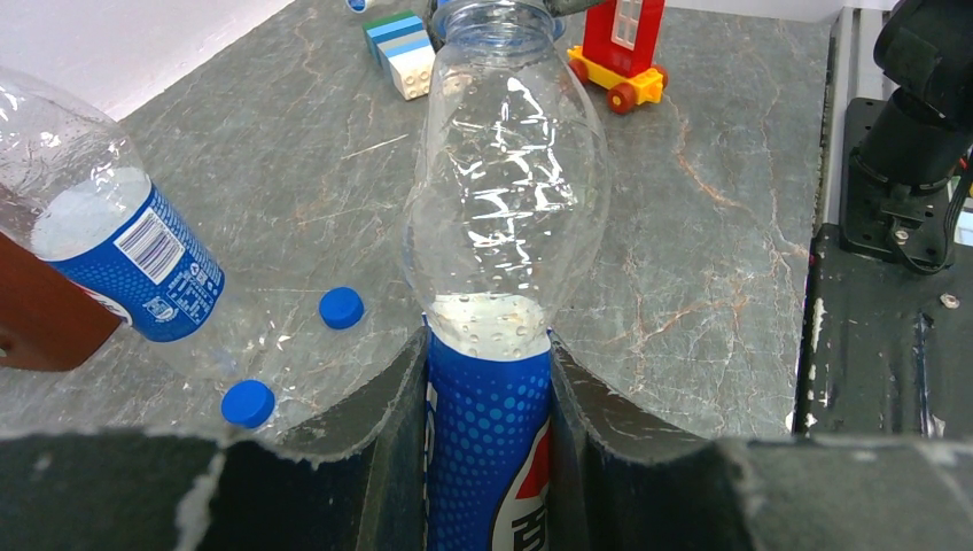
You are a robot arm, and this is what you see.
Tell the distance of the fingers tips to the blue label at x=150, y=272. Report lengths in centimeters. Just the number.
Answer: 20.1
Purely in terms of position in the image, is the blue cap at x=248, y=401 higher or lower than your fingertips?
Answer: Lower
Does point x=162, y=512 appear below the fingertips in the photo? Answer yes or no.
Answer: Yes
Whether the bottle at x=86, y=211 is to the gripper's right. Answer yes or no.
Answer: No
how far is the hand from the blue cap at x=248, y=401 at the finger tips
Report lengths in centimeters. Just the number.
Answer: 23.4
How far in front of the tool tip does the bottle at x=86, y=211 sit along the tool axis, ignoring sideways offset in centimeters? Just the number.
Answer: 8.1
